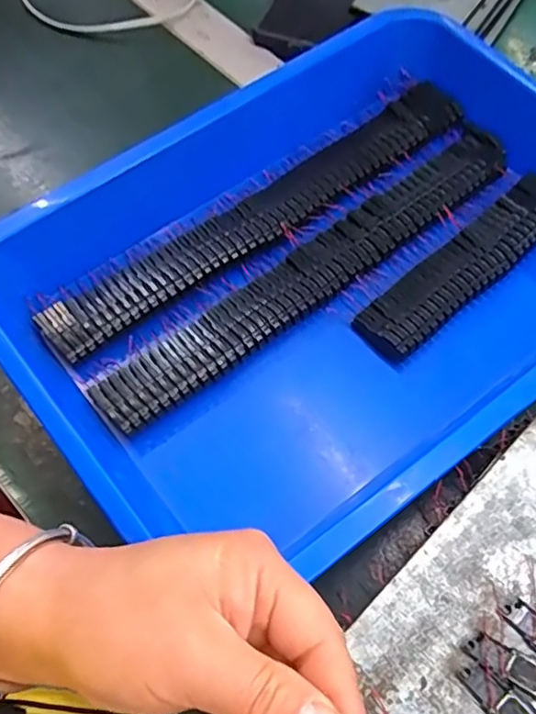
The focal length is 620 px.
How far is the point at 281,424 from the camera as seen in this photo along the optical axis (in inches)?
13.60

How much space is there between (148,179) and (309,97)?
0.122m

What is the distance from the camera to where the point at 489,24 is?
0.491m

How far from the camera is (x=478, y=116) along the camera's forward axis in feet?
1.436

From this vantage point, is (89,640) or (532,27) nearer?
(89,640)

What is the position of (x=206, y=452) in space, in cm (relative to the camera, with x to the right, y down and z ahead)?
(-3.4, 5.4, 34.0)

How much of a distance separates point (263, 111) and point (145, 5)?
7.26 inches

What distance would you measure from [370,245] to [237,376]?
0.115 meters

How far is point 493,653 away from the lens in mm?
236

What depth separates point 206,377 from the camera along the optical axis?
0.347 metres

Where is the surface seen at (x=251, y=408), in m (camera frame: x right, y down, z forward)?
(-0.009, 0.031, 0.349)

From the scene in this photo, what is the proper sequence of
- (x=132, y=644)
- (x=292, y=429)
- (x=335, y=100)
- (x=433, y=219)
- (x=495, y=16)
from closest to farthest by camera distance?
(x=132, y=644) → (x=292, y=429) → (x=433, y=219) → (x=335, y=100) → (x=495, y=16)

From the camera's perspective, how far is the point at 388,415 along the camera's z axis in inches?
13.76

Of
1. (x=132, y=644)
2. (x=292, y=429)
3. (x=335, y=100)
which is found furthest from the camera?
(x=335, y=100)

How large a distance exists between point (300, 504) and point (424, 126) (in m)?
0.272

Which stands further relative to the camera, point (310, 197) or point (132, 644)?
point (310, 197)

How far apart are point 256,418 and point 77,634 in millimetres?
179

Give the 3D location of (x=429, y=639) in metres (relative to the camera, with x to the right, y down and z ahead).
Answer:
(0.068, 0.119, 0.243)

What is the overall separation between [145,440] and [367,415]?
0.125m

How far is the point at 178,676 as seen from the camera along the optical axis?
0.171m

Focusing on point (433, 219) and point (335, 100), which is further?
point (335, 100)

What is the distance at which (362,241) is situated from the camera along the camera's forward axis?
0.385 m

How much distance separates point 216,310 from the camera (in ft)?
1.204
